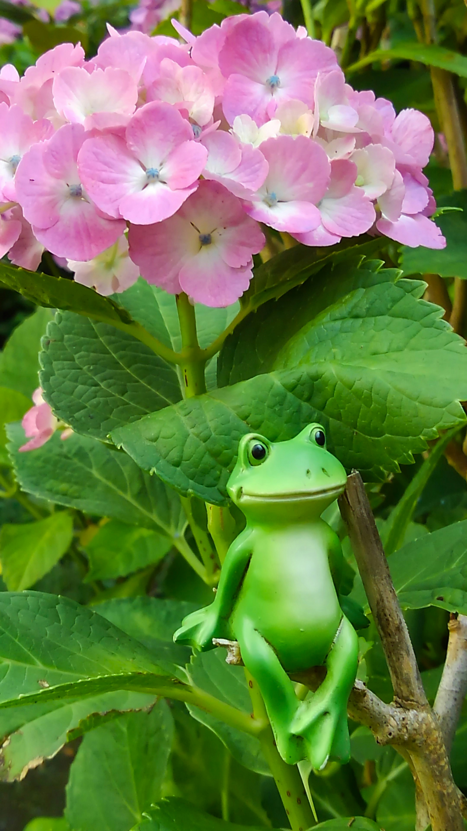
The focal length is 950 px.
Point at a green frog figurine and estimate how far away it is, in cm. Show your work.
Location: (286, 593)
Endpoints: (273, 444), (298, 760)
Apparent size = sqrt((298 - 273)^2 + (760 - 444)^2) = 317 px
True size ≈ 11.4 cm
Depth = focal length * true size / apparent size = 950 * 11.4 / 317 = 34.2 cm
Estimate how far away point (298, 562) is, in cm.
34.5
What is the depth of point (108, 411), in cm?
47.3
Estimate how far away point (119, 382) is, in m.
0.491
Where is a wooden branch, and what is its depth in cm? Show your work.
Location: (380, 594)
Endpoints: (349, 476), (414, 705)
Apparent size = sqrt((414 - 349)^2 + (705 - 476)^2) = 238 px
True size ≈ 9.4 cm
Depth = focal length * true size / apparent size = 950 * 9.4 / 238 = 37.5 cm
